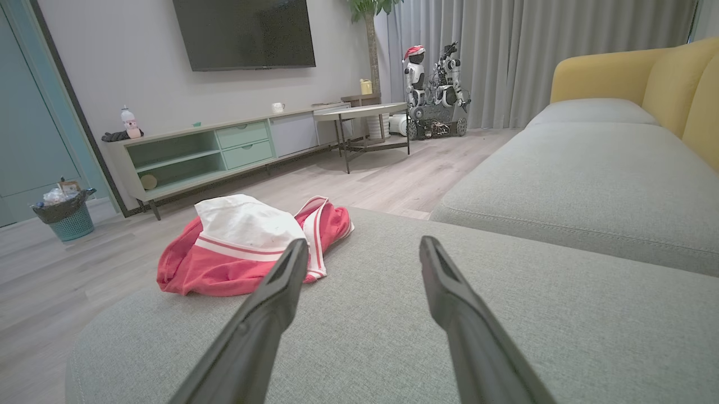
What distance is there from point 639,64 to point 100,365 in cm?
297.6

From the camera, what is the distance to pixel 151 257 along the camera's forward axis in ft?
4.208

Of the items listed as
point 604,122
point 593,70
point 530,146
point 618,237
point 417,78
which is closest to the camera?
point 618,237

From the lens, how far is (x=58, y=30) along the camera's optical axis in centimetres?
140.4

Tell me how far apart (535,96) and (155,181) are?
3.648 meters

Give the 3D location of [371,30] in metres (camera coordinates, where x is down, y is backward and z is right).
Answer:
(-2.202, -3.085, 0.130)

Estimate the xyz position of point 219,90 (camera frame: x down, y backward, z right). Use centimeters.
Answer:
(-107.4, -217.5, -111.9)

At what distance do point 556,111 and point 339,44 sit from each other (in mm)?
2382

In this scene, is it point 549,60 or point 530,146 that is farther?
point 549,60

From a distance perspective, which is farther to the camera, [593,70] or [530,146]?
[593,70]

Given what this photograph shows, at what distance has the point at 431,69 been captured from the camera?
3.502 metres

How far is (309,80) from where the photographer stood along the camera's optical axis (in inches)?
111.28

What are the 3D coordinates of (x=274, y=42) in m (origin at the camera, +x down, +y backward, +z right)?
(-1.581, -2.361, -0.736)

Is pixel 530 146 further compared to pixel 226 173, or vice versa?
pixel 226 173

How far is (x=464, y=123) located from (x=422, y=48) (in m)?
1.066

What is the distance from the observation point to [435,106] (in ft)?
10.311

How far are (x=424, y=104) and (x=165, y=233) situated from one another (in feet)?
9.740

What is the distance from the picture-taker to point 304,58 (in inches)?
103.49

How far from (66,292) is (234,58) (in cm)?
190.8

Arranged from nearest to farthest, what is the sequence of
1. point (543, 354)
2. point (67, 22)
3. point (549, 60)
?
1. point (543, 354)
2. point (67, 22)
3. point (549, 60)

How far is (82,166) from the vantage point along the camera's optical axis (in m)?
2.017

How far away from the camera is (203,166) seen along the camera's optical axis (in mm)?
2120

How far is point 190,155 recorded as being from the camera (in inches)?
74.10
